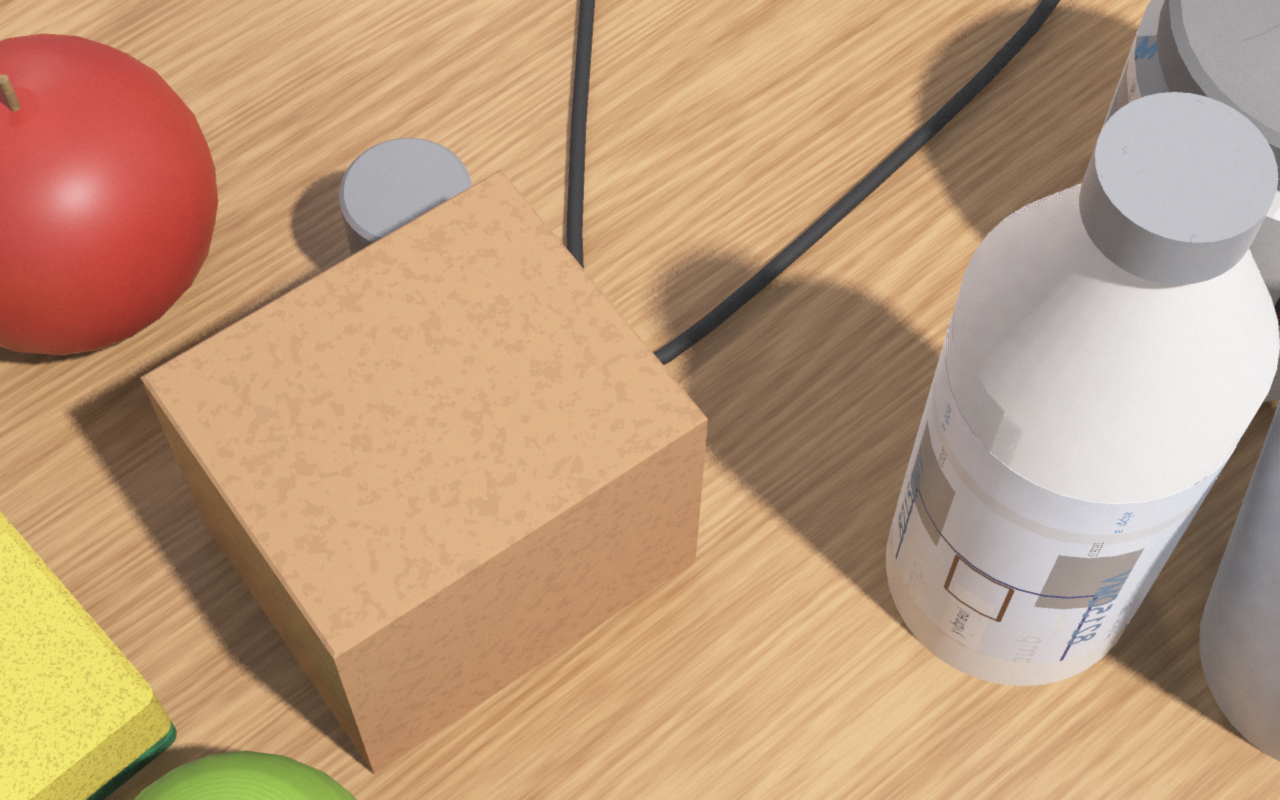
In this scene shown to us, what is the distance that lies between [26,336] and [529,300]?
0.413 feet

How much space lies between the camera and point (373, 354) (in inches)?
16.33

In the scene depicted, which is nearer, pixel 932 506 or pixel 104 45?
pixel 932 506

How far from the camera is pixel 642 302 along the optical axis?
508mm

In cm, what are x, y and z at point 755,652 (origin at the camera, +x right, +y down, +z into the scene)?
(2.7, 5.9, 46.3)

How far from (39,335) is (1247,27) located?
10.95 inches

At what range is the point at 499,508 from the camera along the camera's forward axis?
0.40 meters

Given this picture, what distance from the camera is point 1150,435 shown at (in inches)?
13.96

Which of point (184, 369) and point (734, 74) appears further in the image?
point (734, 74)

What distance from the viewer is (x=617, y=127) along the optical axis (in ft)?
1.75

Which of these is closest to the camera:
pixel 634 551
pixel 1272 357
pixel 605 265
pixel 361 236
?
pixel 1272 357

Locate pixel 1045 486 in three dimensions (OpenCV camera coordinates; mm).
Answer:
(76, 16, 374)

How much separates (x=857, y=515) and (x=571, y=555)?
90 mm

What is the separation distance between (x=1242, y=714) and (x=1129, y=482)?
10.9 cm

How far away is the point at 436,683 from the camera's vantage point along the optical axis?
428 mm

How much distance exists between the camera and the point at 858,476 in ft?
1.59

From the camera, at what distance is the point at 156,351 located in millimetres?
500
